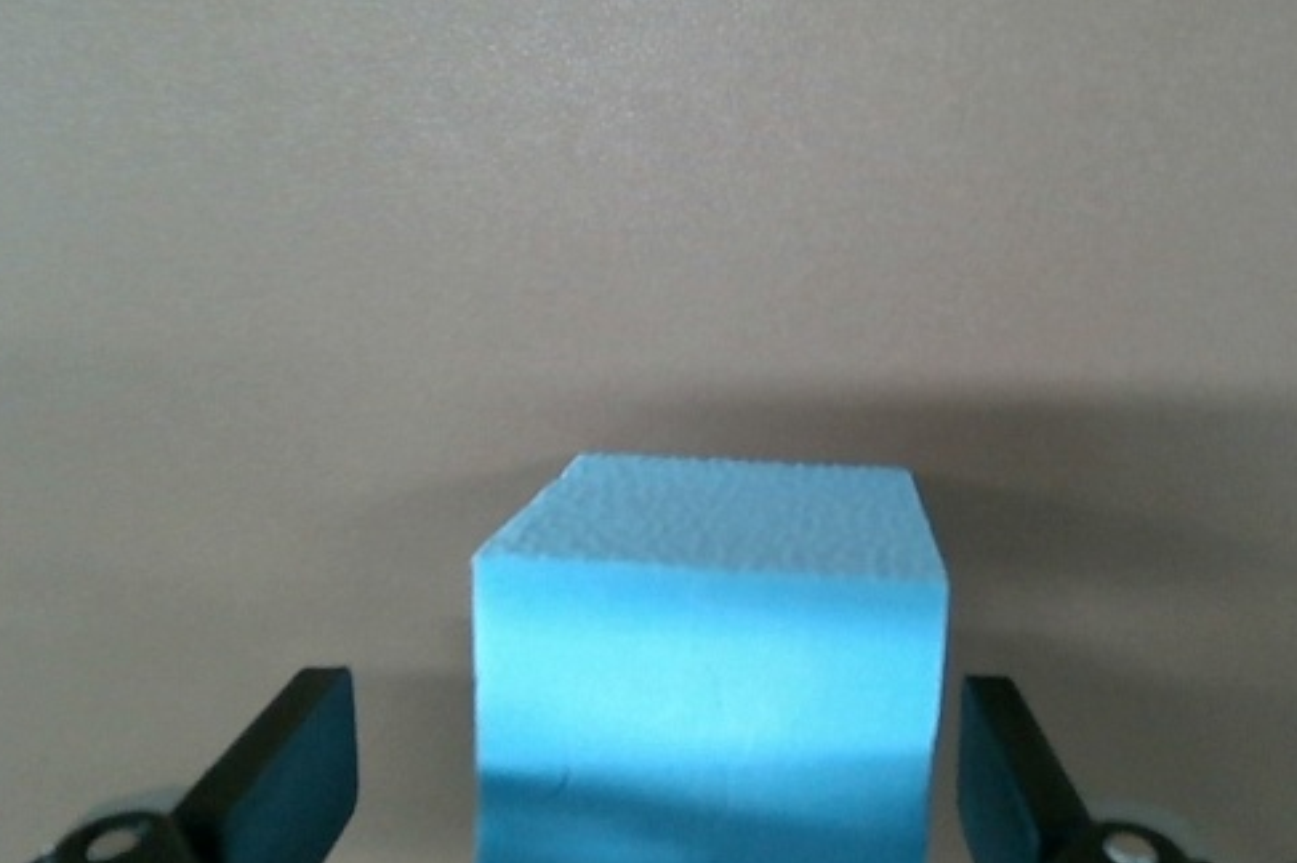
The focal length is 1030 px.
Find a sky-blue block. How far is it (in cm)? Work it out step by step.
Pixel: (712, 635)
Edge pixels: (478, 705), (938, 705)
Apparent size = 938 - 478 = 460 px
True size ≈ 5.7 cm
Distance = focal length * true size / apparent size = 1030 * 5.7 / 460 = 12.8 cm
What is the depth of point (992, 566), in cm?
17.7
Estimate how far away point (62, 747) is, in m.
0.19
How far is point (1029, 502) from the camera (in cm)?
17.6
